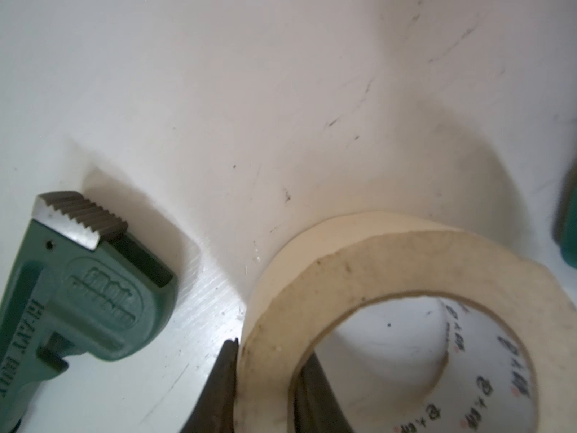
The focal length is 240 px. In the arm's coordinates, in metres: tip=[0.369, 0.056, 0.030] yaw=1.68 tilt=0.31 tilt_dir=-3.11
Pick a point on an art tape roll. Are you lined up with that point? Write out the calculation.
Art tape roll: pixel (517, 379)
Going straight down, the gripper lands at: (267, 352)
Error right in the picture ≈ 0.087 m
Error up in the picture ≈ -0.002 m
Picture right, in the arm's axes = (cos(yaw), sin(yaw)) = (cos(1.68), sin(1.68)) = (-0.109, 0.994)
Picture up, in the arm's axes = (-sin(yaw), cos(yaw)) = (-0.994, -0.109)
Move = error right * picture right + error up * picture up = 0.087 * (-0.109, 0.994) + (-0.002) * (-0.994, -0.109) = (-0.007, 0.087) m
New position = tip + move = (0.369, 0.056) + (-0.007, 0.087) = (0.362, 0.143) m
Distance to move = sqrt((-0.007)^2 + 0.087^2) = 0.087 m
Lined up (within 0.02 m)? 0.087 >= 0.02, so no
